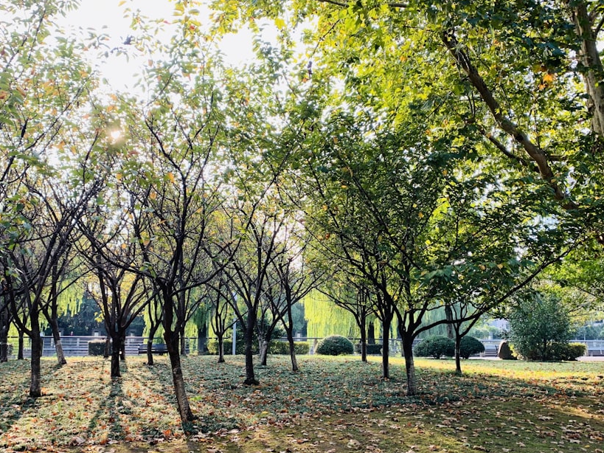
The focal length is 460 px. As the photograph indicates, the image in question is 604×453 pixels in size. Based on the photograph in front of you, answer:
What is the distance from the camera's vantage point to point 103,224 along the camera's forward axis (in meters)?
10.3

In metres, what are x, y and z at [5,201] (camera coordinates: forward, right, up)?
(5.08, -3.23, 0.27)

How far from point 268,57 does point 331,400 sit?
6.66 meters

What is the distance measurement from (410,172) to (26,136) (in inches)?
241

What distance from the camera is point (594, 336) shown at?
63.3m

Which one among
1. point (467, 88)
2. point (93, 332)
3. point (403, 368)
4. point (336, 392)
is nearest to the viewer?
point (467, 88)

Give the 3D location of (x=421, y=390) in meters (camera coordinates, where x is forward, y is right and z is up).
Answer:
(10.07, 2.64, -3.63)

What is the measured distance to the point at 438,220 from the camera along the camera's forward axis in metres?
8.83

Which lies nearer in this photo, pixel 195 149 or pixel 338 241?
pixel 195 149

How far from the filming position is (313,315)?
83.9 feet

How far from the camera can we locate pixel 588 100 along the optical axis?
34.7 feet

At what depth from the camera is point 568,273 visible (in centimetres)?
1431

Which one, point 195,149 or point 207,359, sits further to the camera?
point 207,359

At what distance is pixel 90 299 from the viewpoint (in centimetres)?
4017

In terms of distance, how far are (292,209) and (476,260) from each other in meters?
4.67

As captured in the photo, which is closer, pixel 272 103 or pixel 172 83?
pixel 172 83

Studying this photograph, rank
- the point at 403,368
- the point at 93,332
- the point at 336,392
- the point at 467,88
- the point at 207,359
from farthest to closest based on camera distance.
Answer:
the point at 93,332
the point at 207,359
the point at 403,368
the point at 336,392
the point at 467,88

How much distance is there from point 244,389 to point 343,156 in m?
5.73

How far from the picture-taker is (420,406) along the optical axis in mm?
8422

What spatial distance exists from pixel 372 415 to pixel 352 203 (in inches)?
150

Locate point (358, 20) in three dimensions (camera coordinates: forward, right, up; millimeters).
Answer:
(5980, 735, 2653)

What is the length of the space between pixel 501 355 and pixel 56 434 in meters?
22.4

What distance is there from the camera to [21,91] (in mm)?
4965
